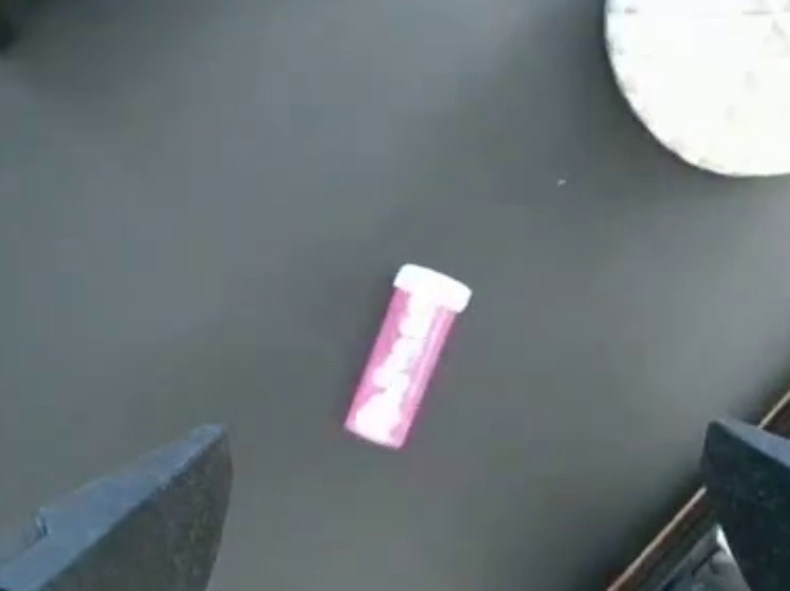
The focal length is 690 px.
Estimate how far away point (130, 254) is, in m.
0.245
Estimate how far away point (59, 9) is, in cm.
23.8
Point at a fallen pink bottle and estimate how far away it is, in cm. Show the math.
Pixel: (405, 357)
Opposite edges: (365, 437), (439, 273)
Span in pixels = sqrt((439 - 365)**2 + (437 - 273)**2) = 180 px
Actual span ~ 6.5 cm
Depth = focal length * actual span / span in pixels = 690 * 6.5 / 180 = 24.9 cm
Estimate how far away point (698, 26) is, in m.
0.237
